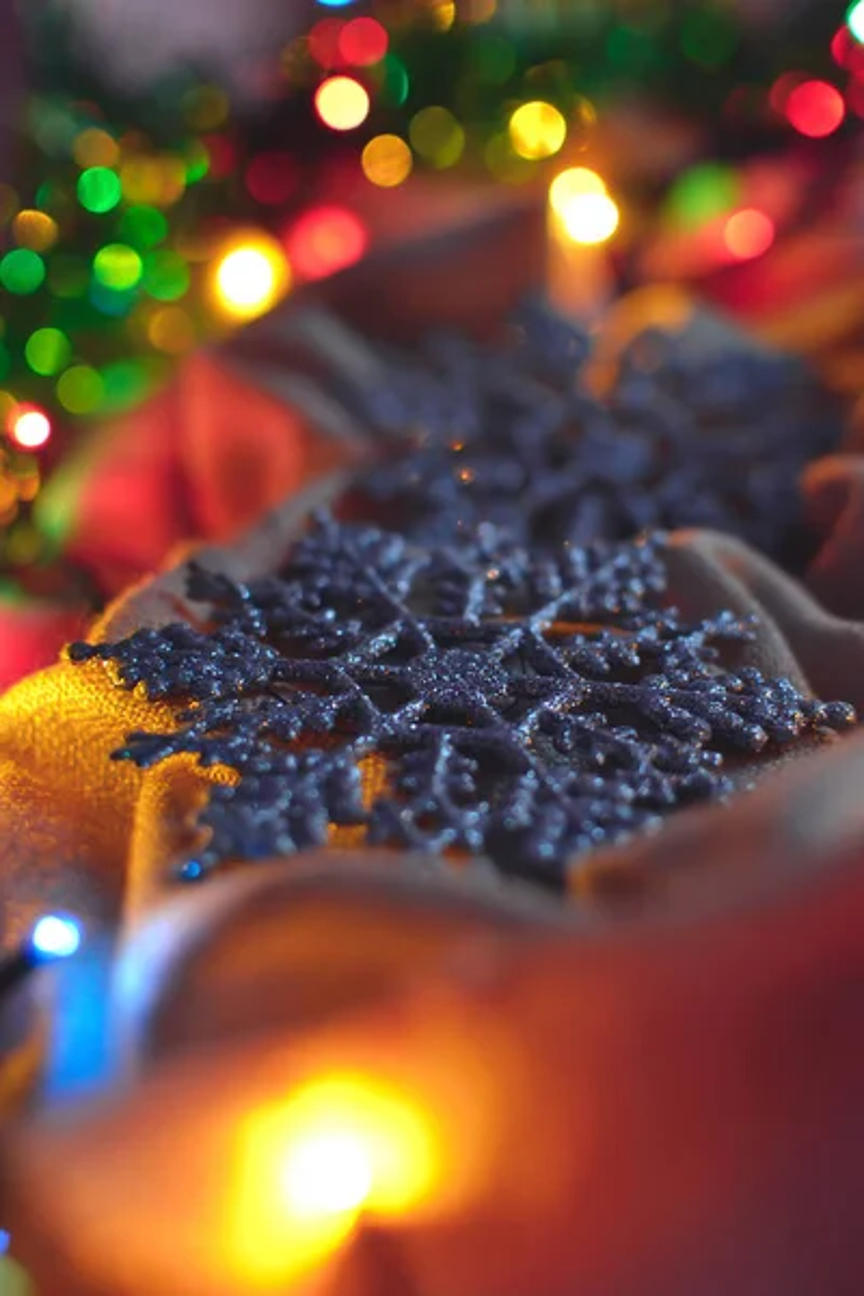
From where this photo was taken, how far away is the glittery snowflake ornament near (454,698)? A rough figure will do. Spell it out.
twenty-three centimetres
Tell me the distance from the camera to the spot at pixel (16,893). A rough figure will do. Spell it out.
twenty-one centimetres
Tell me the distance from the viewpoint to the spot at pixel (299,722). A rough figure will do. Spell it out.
twenty-three centimetres
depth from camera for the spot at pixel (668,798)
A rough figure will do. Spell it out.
twenty-one centimetres
